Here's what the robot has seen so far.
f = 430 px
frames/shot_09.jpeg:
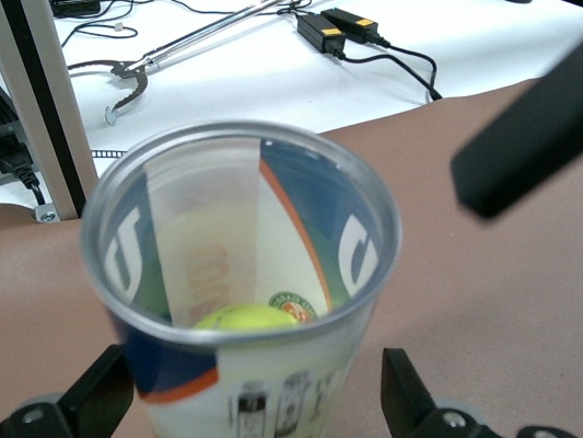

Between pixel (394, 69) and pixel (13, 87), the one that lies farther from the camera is pixel (394, 69).
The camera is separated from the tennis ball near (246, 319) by 0.177m.
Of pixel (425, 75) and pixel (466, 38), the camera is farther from pixel (466, 38).
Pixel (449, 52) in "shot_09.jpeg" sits 0.738m from the camera.
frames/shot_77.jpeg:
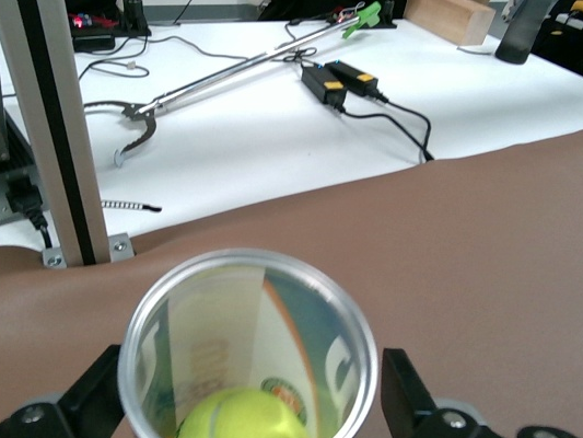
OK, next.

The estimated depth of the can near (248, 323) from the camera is 0.174m.
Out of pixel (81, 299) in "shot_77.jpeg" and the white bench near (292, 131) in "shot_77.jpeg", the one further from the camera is the white bench near (292, 131) in "shot_77.jpeg".
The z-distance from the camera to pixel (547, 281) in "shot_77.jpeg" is 0.461m.
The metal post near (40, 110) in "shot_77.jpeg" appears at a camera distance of 0.283m.
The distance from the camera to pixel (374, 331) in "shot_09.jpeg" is 0.314m.
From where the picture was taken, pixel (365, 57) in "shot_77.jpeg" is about 0.944m away.
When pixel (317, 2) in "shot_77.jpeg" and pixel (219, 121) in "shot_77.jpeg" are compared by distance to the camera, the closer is pixel (219, 121) in "shot_77.jpeg".
